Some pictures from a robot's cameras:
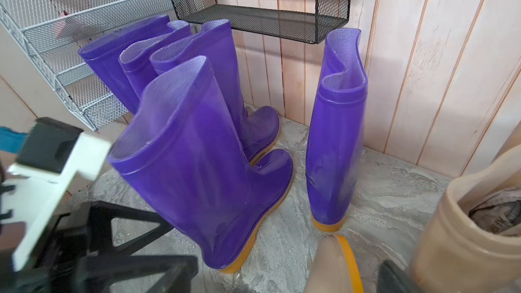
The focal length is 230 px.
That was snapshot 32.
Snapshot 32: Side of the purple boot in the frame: left.
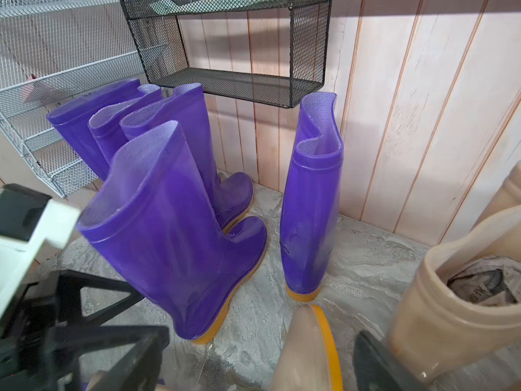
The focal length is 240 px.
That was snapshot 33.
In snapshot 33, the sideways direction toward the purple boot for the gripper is left.
